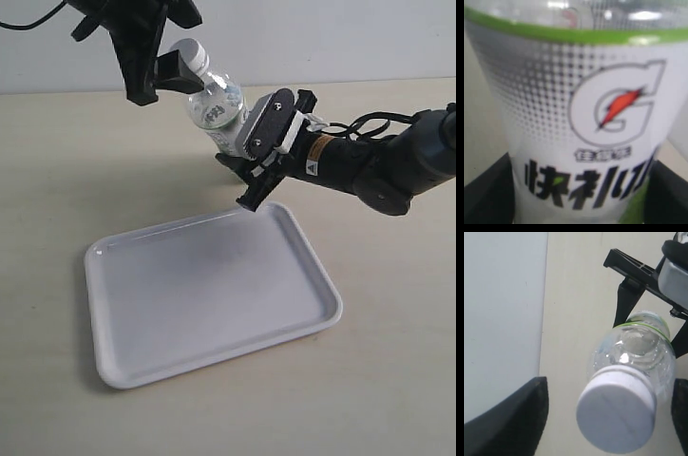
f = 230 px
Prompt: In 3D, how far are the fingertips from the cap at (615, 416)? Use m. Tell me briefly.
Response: Looks like 0.019 m.

